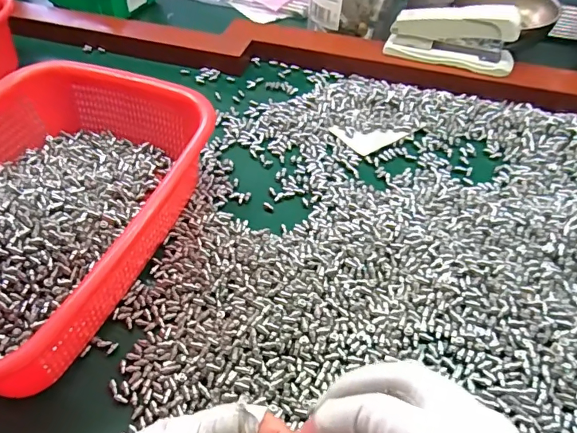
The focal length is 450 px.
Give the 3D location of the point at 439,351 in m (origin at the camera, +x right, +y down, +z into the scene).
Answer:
(0.101, 0.092, 0.311)

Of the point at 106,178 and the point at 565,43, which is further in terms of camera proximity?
the point at 565,43

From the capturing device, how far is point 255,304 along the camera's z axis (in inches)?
12.32

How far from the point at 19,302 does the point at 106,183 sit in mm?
130

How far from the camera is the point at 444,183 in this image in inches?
16.52

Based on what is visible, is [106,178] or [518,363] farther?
[106,178]

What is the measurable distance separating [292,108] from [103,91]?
0.186 meters

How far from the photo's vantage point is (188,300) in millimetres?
321

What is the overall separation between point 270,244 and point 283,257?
1.9 centimetres

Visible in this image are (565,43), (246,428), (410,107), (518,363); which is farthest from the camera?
(565,43)

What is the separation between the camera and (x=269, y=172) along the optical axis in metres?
0.426

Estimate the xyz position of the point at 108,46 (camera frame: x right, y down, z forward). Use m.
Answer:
(-0.230, -0.214, 0.569)

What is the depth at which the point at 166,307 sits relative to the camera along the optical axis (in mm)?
317

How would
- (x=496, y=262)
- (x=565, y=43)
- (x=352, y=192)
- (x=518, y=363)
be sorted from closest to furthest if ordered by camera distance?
1. (x=518, y=363)
2. (x=496, y=262)
3. (x=352, y=192)
4. (x=565, y=43)

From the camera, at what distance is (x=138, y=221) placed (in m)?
0.283

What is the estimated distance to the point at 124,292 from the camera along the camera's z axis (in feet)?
1.036

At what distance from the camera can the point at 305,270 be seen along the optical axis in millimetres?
339

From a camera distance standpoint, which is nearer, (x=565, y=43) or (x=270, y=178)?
(x=270, y=178)

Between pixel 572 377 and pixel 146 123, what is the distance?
1.264ft

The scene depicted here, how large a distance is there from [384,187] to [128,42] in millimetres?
378

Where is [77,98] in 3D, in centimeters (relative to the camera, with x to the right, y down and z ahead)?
(-20.0, -11.1, 41.6)

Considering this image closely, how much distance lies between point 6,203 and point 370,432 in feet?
0.984

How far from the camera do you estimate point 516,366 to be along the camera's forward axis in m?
0.304
